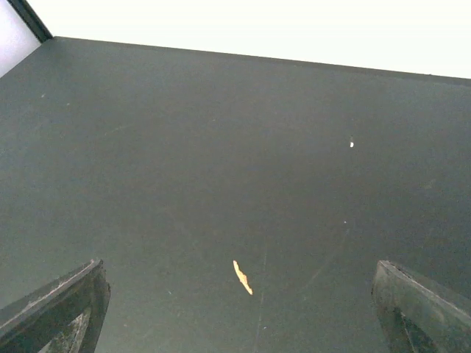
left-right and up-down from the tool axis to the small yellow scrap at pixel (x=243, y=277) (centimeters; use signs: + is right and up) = 0.6, -15.7
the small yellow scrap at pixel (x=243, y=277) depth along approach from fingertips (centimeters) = 15.6
